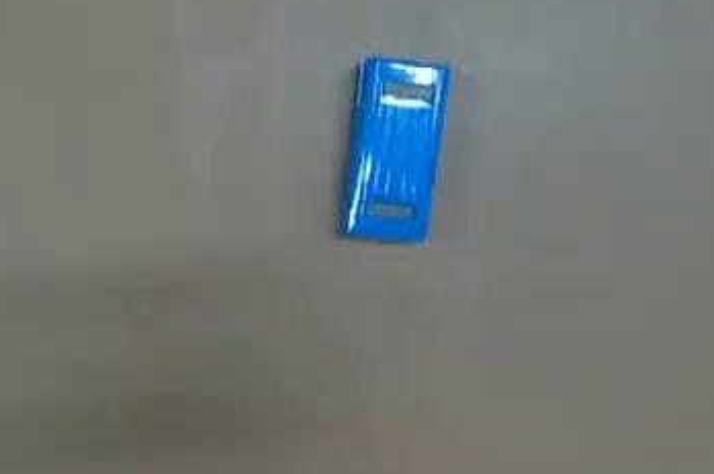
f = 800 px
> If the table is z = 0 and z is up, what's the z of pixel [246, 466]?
It's 0.0 centimeters up.
